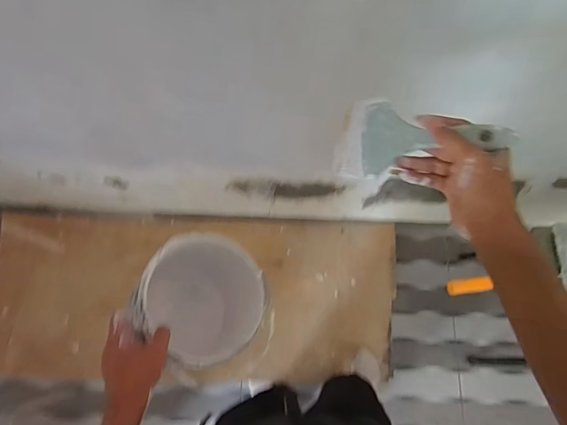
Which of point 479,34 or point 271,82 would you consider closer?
point 479,34

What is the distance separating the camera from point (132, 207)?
1426 mm

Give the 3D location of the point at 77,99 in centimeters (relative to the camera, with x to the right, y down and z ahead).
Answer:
(-63.0, -34.6, 113.7)

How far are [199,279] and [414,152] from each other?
48.7 cm

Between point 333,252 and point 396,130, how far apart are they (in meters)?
1.227

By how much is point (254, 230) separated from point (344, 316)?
516 millimetres

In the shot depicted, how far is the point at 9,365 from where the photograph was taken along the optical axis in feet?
4.778

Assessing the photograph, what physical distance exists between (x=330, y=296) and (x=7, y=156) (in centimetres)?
124.7

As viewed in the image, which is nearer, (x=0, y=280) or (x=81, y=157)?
(x=81, y=157)

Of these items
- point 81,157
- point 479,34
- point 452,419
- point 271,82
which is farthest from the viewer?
point 452,419

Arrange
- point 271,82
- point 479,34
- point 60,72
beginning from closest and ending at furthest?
point 479,34 → point 271,82 → point 60,72

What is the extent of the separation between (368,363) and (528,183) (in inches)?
33.33

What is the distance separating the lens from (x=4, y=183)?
122.4 cm

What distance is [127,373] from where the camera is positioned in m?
0.424

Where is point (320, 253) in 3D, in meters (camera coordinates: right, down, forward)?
(0.159, 0.177, 1.622)

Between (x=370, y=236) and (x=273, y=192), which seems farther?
(x=370, y=236)

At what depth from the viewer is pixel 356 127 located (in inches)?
18.02

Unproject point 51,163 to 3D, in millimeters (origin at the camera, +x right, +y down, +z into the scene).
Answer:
(-762, -162, 1217)

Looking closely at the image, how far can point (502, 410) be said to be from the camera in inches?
56.42

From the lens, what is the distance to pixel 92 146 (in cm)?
121.4

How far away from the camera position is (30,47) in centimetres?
102.5

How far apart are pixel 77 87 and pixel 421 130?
108.7 cm

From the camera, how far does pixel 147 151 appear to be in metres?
1.239
